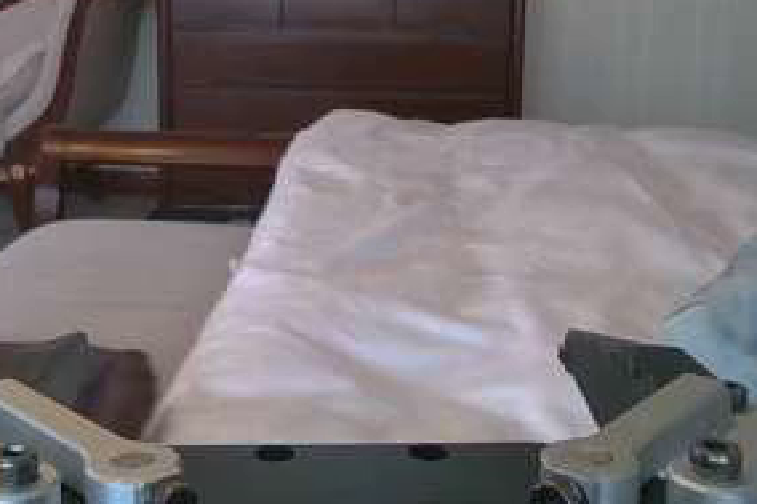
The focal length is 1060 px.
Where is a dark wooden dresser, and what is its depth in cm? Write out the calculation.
Pixel: (273, 44)
Opposite edges: (161, 44), (521, 44)
Size in pixels = 521 − 161 = 360 px
Actual size ≈ 113.2 cm
Depth = focal length × actual size ÷ size in pixels = 1060 × 113.2 ÷ 360 = 333.3 cm
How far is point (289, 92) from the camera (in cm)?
335.2
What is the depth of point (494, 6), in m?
3.272
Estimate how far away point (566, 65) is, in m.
3.727
